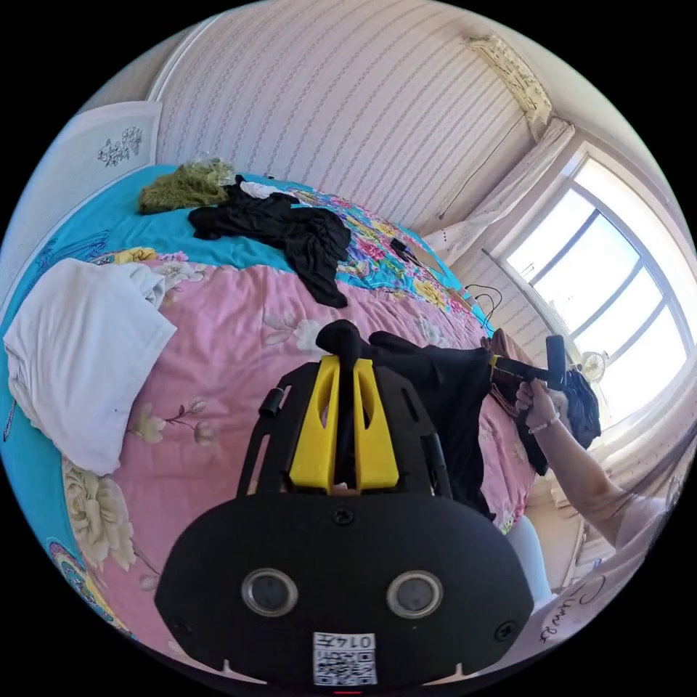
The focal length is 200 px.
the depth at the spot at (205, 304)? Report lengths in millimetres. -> about 318 millimetres
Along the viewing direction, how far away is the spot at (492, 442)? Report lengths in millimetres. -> about 509 millimetres
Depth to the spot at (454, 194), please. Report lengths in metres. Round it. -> about 1.41 metres
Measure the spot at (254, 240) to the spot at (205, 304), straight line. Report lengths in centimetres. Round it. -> about 31 centimetres
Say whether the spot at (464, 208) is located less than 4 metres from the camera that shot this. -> yes
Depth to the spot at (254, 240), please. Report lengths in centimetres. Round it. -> about 51 centimetres
